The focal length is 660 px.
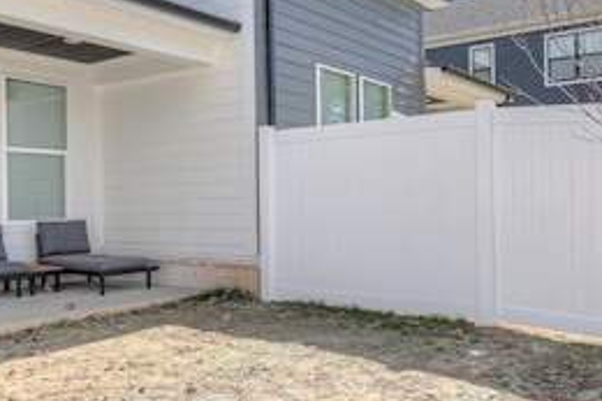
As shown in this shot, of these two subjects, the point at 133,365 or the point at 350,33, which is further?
the point at 350,33

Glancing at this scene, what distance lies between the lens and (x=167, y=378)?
14.8 ft

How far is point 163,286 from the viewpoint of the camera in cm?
865

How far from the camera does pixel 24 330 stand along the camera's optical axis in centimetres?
620

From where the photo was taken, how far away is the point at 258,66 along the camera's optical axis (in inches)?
315

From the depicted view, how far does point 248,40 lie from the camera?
7981 mm

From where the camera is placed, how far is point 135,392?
4.21 m

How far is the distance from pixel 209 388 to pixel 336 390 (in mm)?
829

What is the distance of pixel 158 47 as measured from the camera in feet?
24.8

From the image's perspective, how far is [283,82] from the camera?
841 centimetres

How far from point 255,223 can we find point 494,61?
46.2 feet

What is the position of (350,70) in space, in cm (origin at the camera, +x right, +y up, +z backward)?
(75, 193, -984)

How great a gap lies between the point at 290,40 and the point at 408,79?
349 cm

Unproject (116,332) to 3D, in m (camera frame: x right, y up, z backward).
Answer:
(-1.70, -1.22, -6.10)

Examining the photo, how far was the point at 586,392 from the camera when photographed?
3995 mm

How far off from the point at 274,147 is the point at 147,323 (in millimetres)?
2453

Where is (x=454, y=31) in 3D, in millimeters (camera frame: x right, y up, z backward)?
(4796, 5241, -20461)

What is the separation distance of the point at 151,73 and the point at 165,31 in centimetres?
135

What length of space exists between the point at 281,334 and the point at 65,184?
4832 millimetres
